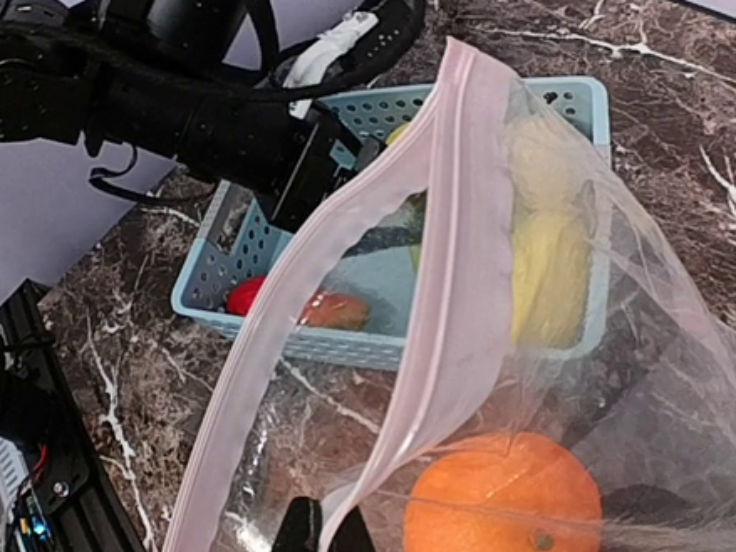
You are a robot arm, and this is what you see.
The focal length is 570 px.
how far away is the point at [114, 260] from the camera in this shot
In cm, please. 58.2
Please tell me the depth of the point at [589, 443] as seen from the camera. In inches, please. 12.6
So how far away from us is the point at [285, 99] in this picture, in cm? 29.2
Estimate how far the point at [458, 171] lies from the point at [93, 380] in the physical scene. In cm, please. 49.8
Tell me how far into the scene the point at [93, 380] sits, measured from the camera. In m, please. 0.504
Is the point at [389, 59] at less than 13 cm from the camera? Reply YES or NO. NO
